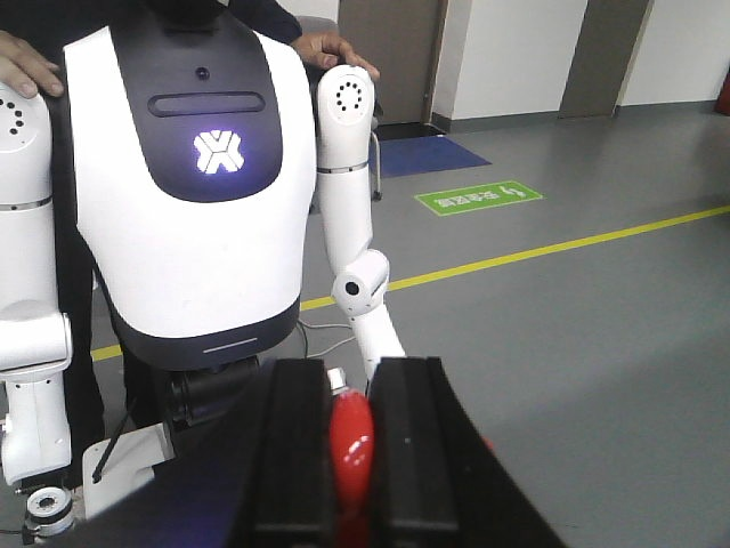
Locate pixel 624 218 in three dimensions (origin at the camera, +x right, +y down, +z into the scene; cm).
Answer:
(155.9, -18.3, 323.0)

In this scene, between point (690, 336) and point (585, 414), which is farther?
point (690, 336)

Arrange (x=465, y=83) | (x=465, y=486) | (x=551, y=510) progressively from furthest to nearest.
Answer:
(x=465, y=83)
(x=551, y=510)
(x=465, y=486)

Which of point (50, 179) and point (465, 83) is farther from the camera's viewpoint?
point (465, 83)

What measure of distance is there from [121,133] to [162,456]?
0.808m

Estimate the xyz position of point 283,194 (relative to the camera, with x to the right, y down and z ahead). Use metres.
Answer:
(-0.086, -0.071, 0.712)

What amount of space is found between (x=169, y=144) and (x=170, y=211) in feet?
0.251

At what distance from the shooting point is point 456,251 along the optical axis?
275.1 cm

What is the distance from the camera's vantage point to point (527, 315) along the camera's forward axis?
2319 millimetres

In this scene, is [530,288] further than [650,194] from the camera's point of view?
No

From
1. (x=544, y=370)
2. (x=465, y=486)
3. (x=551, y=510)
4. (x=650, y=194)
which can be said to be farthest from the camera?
(x=650, y=194)

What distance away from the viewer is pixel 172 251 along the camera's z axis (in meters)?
0.672

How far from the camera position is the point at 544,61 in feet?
14.591

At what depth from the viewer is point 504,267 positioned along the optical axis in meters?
2.649

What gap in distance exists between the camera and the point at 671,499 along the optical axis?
159.4 cm

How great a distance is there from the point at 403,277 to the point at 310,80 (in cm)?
177.3

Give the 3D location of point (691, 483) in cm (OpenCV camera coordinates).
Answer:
(99.0, 67.7, 164.6)

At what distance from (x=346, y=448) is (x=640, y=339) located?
2.443 m

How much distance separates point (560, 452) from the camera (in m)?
1.708

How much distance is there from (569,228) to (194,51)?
9.084 feet

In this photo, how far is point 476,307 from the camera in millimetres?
2341

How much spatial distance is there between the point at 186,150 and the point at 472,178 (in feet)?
10.255

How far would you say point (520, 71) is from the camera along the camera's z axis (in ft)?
14.404
